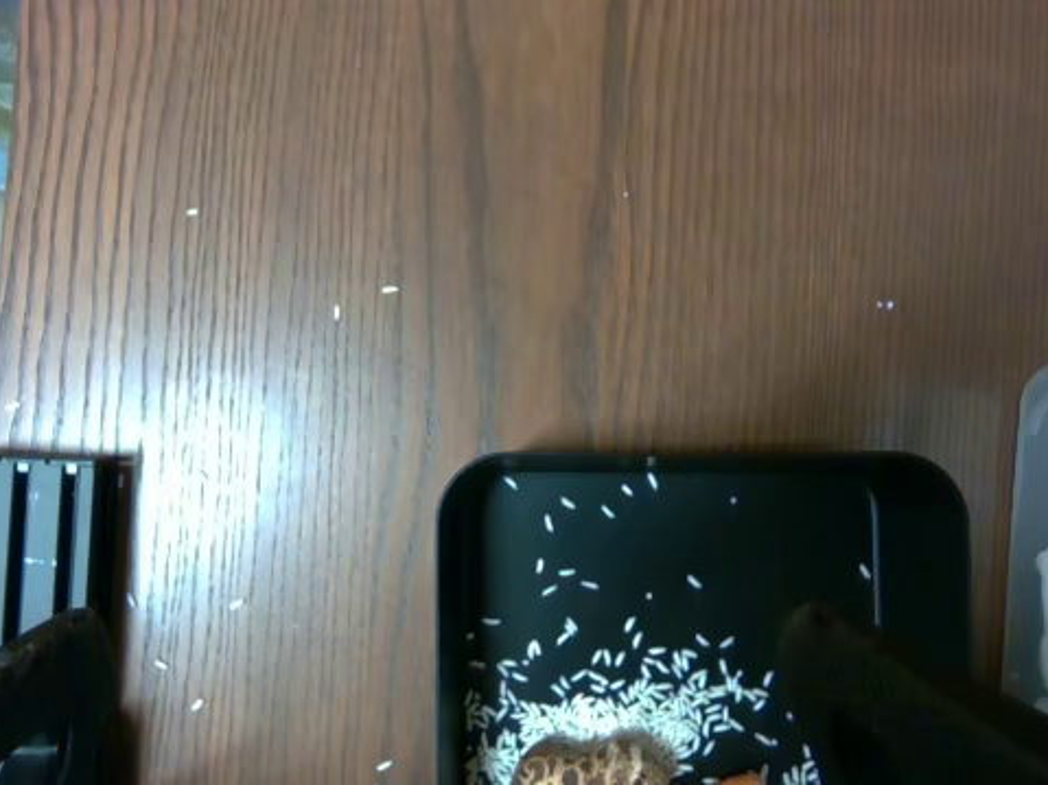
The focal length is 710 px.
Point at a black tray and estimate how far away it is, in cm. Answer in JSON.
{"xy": [760, 523], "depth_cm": 28.6}
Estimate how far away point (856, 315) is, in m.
0.291
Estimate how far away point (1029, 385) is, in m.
0.288
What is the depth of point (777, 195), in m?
0.294
